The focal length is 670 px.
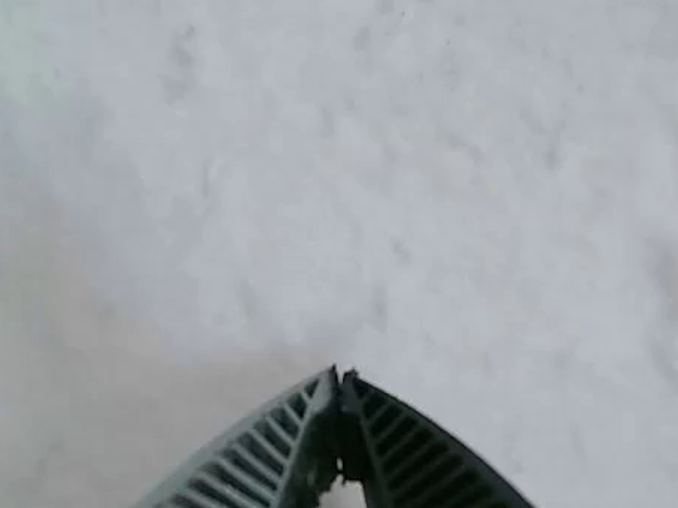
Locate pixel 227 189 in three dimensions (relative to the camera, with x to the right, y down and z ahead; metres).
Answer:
(-0.024, -0.014, 0.149)

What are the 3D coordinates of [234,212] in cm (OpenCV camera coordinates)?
(-2.3, -0.9, 14.8)

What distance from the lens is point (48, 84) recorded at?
0.164m

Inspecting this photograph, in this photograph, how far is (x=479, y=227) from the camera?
134mm

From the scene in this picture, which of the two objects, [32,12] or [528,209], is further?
[32,12]

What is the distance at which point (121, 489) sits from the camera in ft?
0.472

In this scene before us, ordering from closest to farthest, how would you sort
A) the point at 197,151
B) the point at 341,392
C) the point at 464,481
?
the point at 464,481 < the point at 341,392 < the point at 197,151

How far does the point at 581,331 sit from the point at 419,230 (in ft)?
0.123

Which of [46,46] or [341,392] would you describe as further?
[46,46]

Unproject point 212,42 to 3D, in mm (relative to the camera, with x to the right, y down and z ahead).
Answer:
(-28, -48, 156)

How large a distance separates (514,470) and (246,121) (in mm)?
92

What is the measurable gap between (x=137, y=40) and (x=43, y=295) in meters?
0.062

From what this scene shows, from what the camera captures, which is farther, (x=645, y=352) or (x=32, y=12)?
(x=32, y=12)

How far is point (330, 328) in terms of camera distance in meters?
0.138

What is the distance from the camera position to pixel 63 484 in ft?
0.482

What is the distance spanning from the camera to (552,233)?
130 mm

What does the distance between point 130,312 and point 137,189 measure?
27 mm

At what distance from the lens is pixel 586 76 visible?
13.4 centimetres

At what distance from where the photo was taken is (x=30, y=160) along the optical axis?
162mm

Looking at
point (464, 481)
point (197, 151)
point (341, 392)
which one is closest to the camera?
point (464, 481)

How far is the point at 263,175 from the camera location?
147 millimetres

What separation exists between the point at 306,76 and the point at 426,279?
0.052 metres

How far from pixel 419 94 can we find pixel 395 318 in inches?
1.86
